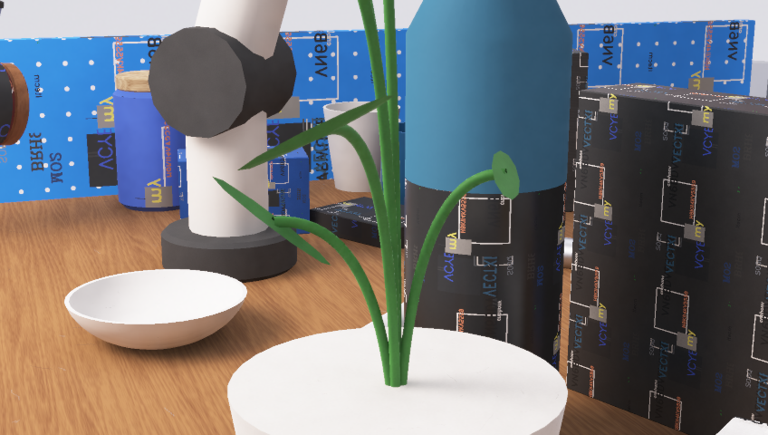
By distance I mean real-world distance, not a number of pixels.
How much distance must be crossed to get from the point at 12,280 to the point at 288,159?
11.00 inches

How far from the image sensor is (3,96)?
3.477 feet

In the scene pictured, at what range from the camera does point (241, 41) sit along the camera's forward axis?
920 mm

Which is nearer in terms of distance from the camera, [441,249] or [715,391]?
[441,249]

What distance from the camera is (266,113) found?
977mm

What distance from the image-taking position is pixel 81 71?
51.38 inches

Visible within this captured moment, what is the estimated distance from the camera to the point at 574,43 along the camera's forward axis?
59.68 inches

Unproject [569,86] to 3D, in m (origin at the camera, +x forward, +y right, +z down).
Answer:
(0.594, 0.097, -0.068)

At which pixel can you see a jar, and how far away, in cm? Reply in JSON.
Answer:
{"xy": [144, 148], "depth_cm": 117.5}

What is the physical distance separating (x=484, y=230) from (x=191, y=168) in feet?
1.438

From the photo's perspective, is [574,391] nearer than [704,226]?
No

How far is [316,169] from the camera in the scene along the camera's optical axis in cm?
143.1

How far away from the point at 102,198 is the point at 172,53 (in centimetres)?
38.0

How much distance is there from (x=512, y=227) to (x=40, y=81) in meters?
0.858

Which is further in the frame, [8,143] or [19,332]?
[8,143]

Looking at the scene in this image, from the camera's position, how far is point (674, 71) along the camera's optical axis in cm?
157.9

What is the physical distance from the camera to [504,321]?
1.951 ft

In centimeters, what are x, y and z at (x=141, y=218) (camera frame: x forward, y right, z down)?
(116.8, -24.9, 0.1)
